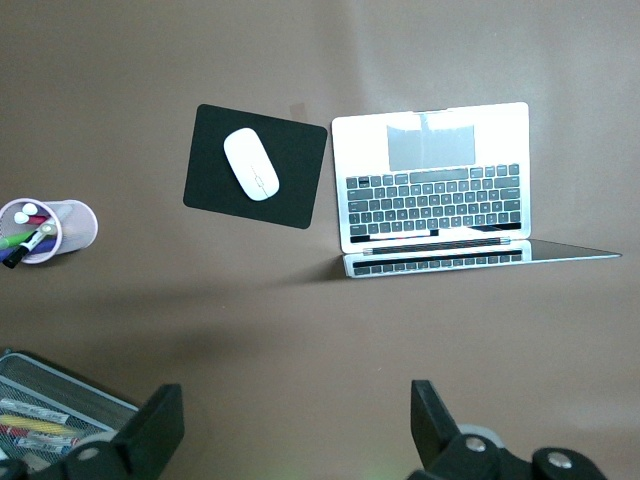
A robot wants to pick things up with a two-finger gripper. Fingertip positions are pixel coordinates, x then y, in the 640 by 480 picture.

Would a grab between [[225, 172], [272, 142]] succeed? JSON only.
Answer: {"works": true}

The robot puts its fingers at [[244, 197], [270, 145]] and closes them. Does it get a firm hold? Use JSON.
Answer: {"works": true}

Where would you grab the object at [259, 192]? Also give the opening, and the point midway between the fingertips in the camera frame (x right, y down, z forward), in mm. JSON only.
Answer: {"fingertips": [[231, 176], [274, 154]], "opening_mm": 76, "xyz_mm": [-110, -123, 607]}

